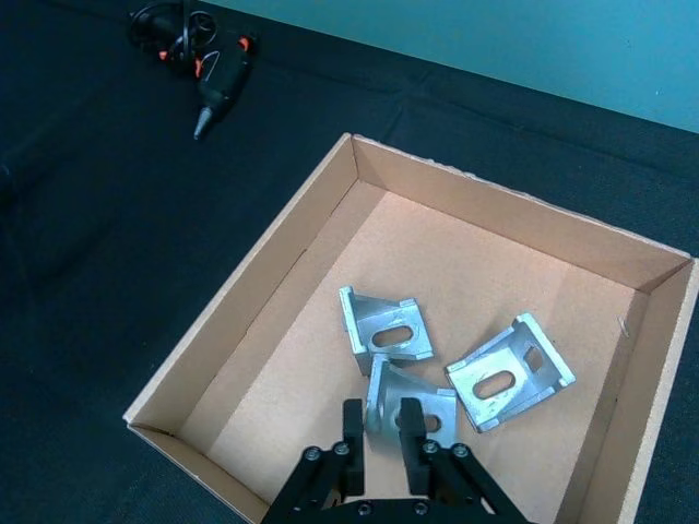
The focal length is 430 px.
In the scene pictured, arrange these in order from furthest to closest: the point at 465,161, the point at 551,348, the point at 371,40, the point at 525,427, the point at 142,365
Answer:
the point at 371,40 > the point at 465,161 > the point at 142,365 > the point at 525,427 > the point at 551,348

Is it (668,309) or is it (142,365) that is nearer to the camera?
(668,309)

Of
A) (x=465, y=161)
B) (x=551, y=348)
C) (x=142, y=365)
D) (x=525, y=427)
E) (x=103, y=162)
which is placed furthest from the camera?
(x=103, y=162)

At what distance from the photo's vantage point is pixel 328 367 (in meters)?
0.237

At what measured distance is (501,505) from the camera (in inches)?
4.29

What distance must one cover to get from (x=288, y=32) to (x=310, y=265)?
0.251 meters

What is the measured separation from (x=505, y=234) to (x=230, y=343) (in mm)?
175

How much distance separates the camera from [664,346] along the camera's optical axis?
7.46 inches

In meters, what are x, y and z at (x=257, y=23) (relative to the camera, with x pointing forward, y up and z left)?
(0.408, 0.229, 0.087)

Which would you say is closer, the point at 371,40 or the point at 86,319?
the point at 86,319

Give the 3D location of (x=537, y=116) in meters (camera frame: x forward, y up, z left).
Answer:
(0.310, 0.107, -0.137)

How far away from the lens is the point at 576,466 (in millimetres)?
199

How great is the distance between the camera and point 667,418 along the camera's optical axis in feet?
0.680

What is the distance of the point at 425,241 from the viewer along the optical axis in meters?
0.269

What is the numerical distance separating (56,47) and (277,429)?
1.460 ft

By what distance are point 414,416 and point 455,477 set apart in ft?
0.095

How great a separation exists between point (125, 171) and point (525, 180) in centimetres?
29.6

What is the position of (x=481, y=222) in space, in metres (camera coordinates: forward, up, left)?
(0.266, 0.025, -0.082)

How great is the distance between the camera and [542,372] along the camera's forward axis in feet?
0.643

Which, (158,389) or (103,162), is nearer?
(158,389)

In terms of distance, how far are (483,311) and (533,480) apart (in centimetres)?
8.7

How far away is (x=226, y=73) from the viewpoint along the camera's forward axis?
1.140ft

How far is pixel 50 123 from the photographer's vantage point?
371 mm
